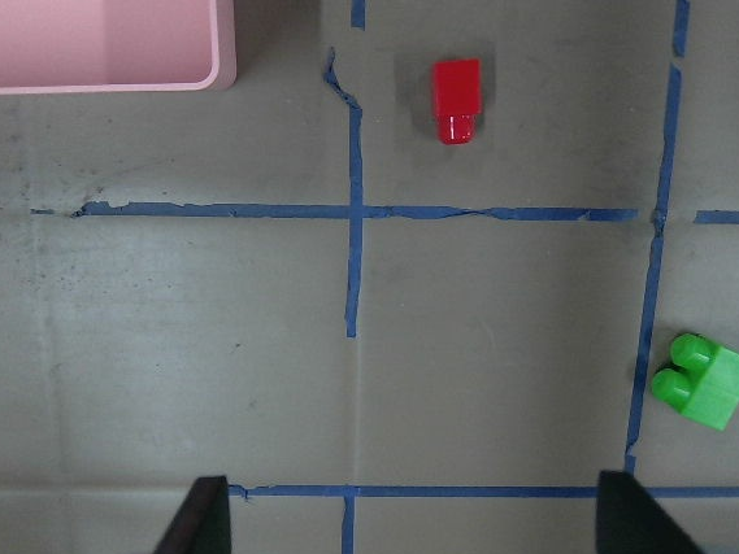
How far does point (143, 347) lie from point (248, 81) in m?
0.226

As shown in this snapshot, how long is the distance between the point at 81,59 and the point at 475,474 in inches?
17.79

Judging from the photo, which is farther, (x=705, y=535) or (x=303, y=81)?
(x=705, y=535)

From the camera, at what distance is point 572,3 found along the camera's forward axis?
43.8 centimetres

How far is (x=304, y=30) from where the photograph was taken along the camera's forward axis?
0.438 meters

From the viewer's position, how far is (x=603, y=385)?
0.503m

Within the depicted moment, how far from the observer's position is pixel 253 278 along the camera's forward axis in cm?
47.7

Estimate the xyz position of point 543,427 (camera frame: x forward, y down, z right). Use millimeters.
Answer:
(509, 126, 146)

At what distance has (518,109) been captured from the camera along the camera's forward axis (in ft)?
1.488

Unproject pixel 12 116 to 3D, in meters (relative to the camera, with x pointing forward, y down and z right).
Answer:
(0.446, -0.120, -0.267)

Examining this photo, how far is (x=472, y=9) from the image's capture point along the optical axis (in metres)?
0.438

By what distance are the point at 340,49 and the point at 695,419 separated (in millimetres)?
395

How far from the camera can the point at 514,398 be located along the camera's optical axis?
50.3 cm

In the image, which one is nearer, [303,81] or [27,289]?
[303,81]

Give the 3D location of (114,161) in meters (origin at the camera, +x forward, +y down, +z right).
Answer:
(0.455, -0.088, -0.193)

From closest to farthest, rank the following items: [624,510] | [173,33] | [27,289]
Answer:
1. [624,510]
2. [173,33]
3. [27,289]

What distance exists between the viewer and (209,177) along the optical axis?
459 millimetres

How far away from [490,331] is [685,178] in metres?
0.191

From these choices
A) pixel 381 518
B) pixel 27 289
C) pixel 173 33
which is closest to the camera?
pixel 173 33

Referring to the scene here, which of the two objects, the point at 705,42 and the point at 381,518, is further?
the point at 381,518

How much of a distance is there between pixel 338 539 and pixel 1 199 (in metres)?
0.390

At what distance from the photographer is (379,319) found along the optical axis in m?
0.486

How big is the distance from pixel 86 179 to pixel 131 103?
0.069 metres
